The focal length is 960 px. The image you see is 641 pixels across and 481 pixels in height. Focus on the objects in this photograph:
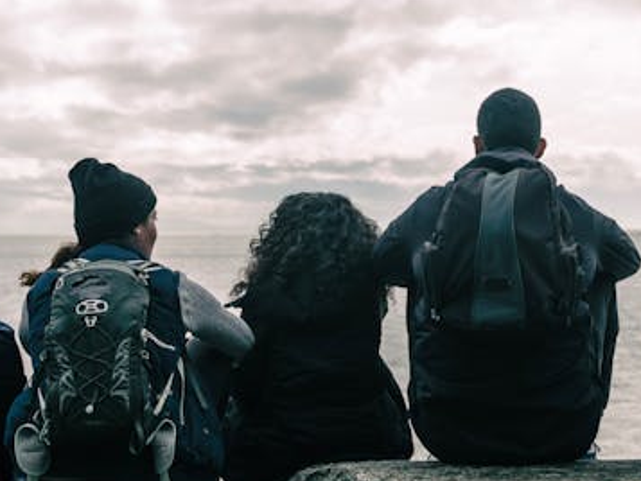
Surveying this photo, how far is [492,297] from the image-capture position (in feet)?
17.2

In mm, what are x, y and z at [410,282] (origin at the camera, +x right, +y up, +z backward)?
(560, -263, -5938)

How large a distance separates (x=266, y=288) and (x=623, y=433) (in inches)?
683

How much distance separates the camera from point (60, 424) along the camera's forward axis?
4980mm

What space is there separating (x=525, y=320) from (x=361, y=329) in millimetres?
1435

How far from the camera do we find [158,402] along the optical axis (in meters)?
5.18

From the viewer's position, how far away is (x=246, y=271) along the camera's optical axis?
6.57 meters

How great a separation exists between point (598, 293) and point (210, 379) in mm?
2471

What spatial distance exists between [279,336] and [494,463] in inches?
64.1

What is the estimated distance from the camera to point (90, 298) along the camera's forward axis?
5096 mm

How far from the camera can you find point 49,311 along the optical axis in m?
5.28

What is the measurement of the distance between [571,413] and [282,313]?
193 centimetres

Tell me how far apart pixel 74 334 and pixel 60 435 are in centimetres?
53

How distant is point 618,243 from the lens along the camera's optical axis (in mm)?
5627

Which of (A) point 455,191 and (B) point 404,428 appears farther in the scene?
(B) point 404,428

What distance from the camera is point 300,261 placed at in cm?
625

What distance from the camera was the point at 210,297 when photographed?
5539 millimetres

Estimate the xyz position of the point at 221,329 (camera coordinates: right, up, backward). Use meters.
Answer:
(-0.58, -0.52, -5.66)

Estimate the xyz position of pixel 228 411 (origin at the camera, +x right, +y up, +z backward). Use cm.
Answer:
(-64, -120, -676)

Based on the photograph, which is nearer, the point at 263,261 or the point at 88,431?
the point at 88,431

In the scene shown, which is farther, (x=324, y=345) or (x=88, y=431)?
(x=324, y=345)
